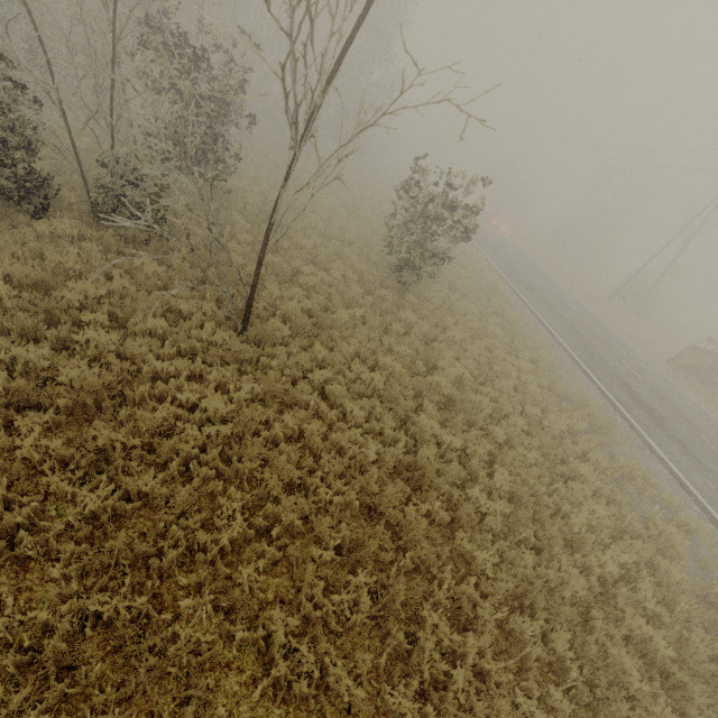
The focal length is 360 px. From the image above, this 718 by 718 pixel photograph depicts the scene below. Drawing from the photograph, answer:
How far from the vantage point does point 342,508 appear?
20.6 feet

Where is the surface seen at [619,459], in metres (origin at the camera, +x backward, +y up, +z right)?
(-10.38, -2.90, 7.54)

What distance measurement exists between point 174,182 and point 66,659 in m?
15.6

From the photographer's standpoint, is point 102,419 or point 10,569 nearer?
point 10,569

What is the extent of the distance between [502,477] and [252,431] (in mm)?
5309

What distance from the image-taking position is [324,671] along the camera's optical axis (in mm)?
4375

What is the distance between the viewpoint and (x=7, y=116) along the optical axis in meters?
7.69

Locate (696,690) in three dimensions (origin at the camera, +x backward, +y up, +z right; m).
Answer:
(-5.48, -5.06, 5.14)

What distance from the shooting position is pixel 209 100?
12.7 metres

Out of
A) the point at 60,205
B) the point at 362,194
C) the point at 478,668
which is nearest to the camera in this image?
the point at 478,668

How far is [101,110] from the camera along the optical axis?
28.0ft

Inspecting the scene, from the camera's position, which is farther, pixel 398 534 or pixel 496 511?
pixel 496 511

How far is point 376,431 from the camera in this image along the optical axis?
26.0ft

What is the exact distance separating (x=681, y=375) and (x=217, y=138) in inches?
1020

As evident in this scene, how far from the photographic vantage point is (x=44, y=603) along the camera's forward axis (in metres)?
3.99

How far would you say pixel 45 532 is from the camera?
448cm

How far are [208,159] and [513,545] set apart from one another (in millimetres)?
14515

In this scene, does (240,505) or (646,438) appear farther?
(646,438)

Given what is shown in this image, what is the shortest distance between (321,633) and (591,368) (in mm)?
15721

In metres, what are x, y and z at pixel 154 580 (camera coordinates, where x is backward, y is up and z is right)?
(-4.43, -2.73, -2.52)

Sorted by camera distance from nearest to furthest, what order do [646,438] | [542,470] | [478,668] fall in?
[478,668], [542,470], [646,438]
